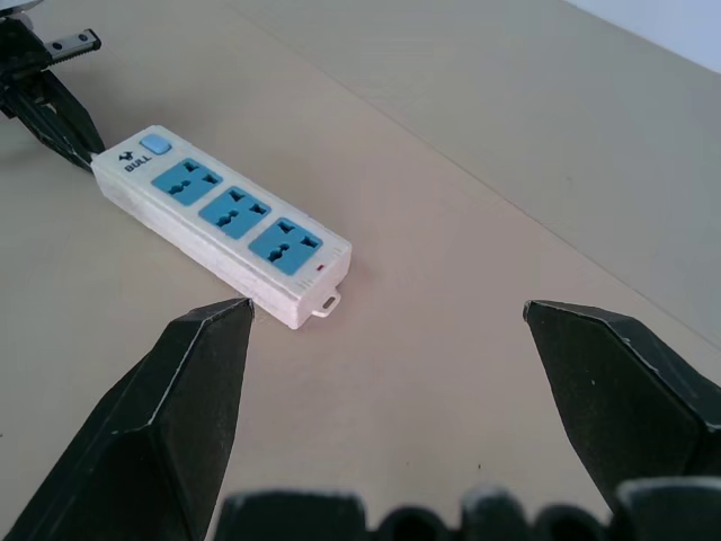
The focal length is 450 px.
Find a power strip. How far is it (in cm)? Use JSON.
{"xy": [266, 248], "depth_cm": 26.2}
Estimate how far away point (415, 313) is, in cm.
29.2
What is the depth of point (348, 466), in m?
0.232
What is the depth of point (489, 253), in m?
0.332
